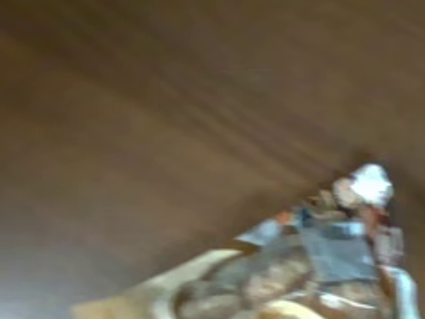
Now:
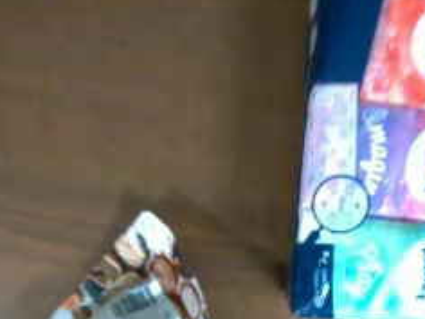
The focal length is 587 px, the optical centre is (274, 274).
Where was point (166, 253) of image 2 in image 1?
[376, 204]
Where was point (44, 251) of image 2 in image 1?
[276, 172]
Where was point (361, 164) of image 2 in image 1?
out of view
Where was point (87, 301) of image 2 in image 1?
[294, 222]
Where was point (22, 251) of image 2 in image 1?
[259, 166]
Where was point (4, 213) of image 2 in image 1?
[258, 132]
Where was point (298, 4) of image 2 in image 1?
out of view
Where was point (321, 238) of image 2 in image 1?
out of view
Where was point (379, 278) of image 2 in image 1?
out of view
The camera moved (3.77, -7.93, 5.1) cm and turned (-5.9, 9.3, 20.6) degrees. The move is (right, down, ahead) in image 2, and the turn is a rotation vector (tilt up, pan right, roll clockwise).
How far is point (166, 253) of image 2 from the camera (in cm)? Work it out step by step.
Match in image 1: (376, 204)
Lens distortion: small
Corrected for the turn = (376, 204) rotated by (5.9, -9.3, -20.6) degrees = (241, 129)
Shift in y = 129 - 253 = -124 px
Pixels from centre = 129 - 274 = -145 px
Depth = (focal length · move down - pixels from centre · move ahead) / shift = (587 · (-7.93) - (-145) · 5.1) / (-124) = (-4654.91 - (-739.5)) / (-124) = -3915.41 / (-124) = 31.6 cm
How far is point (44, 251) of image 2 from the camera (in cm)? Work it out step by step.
Match in image 1: (276, 172)
Lens distortion: small
Corrected for the turn = (276, 172) rotated by (5.9, -9.3, -20.6) degrees = (132, 131)
Shift in y = 131 - 251 = -120 px
Pixels from centre = 131 - 274 = -143 px
Depth = (focal length · move down - pixels from centre · move ahead) / shift = (587 · (-7.93) - (-143) · 5.1) / (-120) = (-4654.91 - (-729.3)) / (-120) = -3925.61 / (-120) = 32.7 cm
